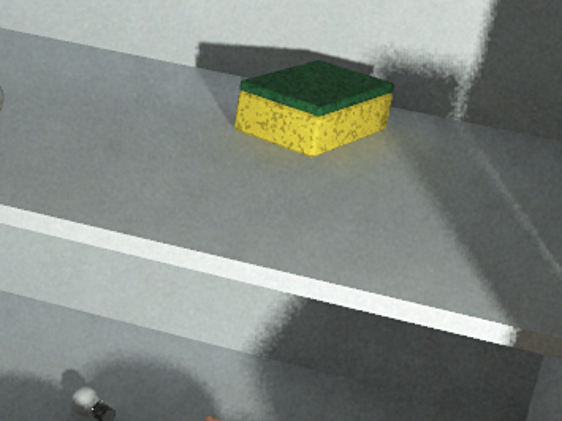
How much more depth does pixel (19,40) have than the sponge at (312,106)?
0.151 meters
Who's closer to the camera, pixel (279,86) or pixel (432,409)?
pixel (279,86)
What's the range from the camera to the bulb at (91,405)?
0.774 meters
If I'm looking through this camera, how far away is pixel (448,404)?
0.879 meters
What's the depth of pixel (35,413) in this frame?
0.779 meters
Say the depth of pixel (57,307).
0.921 meters
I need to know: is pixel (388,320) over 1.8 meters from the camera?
no
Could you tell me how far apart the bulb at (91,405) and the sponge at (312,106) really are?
0.256 meters
